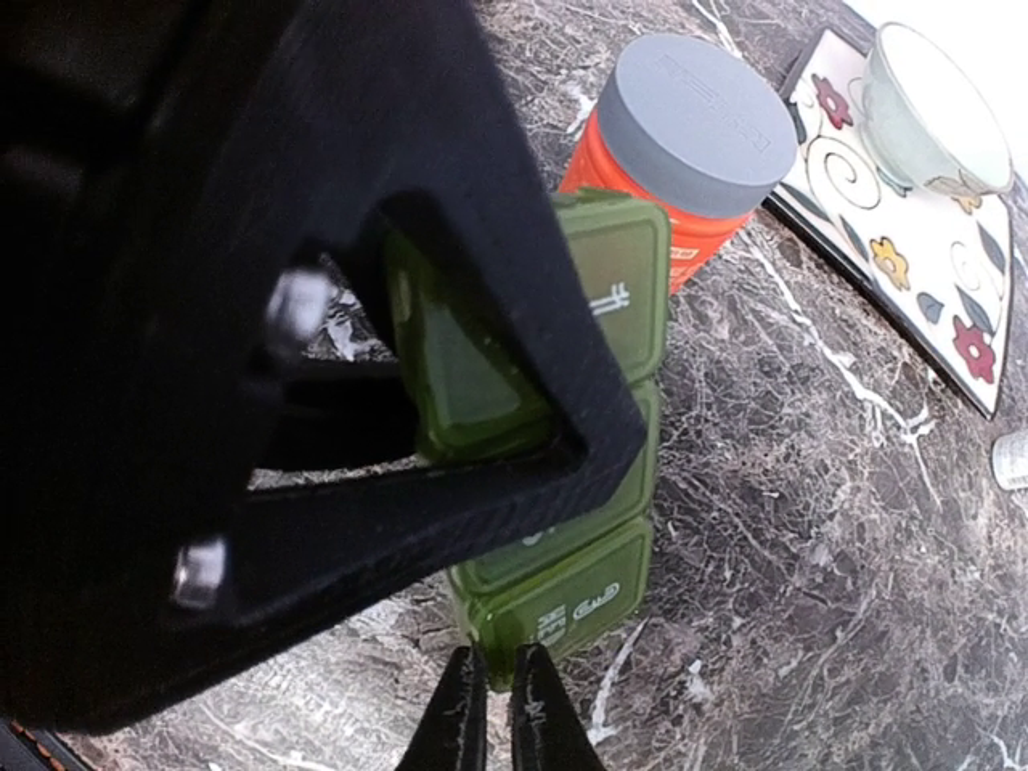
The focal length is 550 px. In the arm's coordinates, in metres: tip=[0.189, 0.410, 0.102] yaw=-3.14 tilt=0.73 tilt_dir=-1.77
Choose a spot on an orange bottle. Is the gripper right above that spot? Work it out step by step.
Orange bottle: at (686, 132)
Spot straight below the gripper: (501, 665)
Gap right in the picture ≈ 0.039 m
Gap up in the picture ≈ 0.110 m
Picture right, in the arm's axes = (cos(yaw), sin(yaw)) = (cos(-3.14), sin(-3.14)) = (-1.000, -0.002)
Picture up, in the arm's axes = (-sin(yaw), cos(yaw)) = (0.002, -1.000)
Move = gap right × picture right + gap up × picture up = 0.039 × (-1.000, -0.002) + 0.110 × (0.002, -1.000) = (-0.039, -0.110) m
Goal = tip + move = (0.189, 0.410) + (-0.039, -0.110) = (0.150, 0.300) m
Length of the move = √((-0.039)² + (-0.110)²) = 0.117 m
Lined up (within 0.02 m)? 0.117 ≥ 0.02, so no
